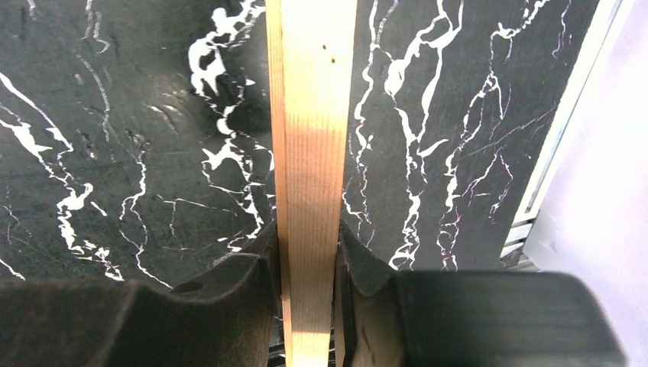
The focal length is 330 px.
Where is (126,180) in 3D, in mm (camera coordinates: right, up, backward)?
(-110, 4, -183)

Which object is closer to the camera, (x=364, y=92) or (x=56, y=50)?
(x=56, y=50)

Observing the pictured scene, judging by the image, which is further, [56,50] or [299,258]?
[56,50]

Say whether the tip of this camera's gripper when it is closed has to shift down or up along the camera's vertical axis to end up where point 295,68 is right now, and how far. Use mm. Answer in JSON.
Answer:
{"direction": "up", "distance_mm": 46}

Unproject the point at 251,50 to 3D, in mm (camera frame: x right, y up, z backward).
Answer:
(-37, 69, -165)

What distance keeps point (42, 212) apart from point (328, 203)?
0.175m

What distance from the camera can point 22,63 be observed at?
0.141 m

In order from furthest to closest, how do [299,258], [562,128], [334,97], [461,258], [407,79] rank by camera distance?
[461,258]
[562,128]
[407,79]
[299,258]
[334,97]

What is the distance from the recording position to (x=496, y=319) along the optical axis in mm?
31

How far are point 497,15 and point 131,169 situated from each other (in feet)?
0.749

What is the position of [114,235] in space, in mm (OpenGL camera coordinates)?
(-128, -29, -200)

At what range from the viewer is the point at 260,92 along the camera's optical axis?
17.8cm

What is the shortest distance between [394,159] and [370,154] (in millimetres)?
20

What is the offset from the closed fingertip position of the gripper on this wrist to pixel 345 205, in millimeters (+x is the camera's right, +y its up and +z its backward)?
(23, 4, -94)

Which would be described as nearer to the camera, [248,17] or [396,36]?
[248,17]

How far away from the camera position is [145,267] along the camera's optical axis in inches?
8.67

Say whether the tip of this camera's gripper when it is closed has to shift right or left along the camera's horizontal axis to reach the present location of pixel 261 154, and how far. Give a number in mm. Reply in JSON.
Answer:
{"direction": "left", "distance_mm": 30}

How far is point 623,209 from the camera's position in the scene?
0.291 meters

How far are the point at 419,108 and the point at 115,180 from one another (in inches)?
7.33

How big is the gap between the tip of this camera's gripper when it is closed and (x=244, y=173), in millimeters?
73

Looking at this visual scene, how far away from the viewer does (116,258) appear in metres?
0.209

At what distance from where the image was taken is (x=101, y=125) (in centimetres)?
16.4

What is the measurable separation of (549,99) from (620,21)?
2.98 inches

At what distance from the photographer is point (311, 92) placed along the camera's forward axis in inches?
3.20

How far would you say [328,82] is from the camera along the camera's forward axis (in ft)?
0.261

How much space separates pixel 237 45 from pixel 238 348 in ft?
0.473

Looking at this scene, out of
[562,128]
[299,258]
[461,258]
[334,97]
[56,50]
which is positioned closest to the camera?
[334,97]
